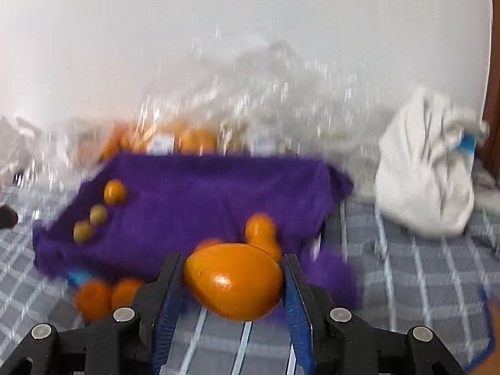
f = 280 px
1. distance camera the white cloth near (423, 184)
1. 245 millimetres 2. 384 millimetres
1. 245 millimetres
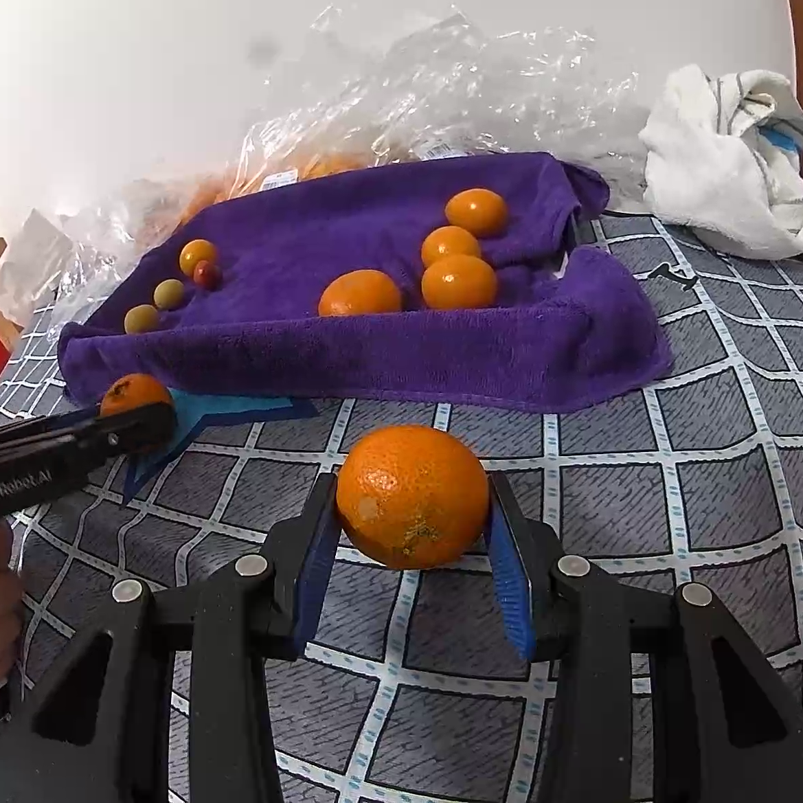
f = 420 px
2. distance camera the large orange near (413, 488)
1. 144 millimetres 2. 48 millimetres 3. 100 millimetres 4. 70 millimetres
3. 100 millimetres
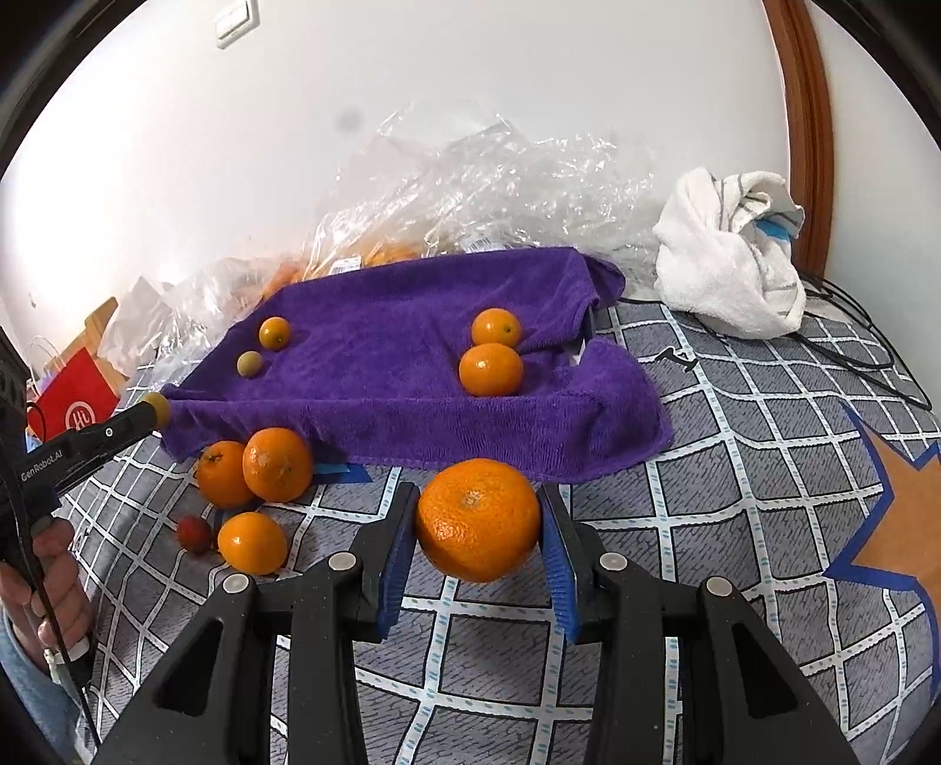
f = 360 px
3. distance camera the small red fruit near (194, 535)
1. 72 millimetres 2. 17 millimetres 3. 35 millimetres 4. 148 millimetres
4. 148 millimetres
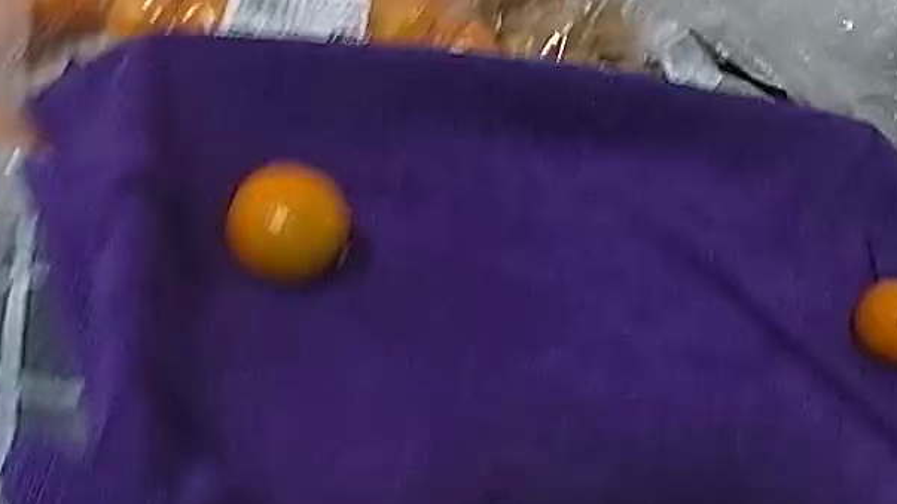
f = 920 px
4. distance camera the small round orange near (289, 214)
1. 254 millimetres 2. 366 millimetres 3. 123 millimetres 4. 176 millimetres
1. 254 millimetres
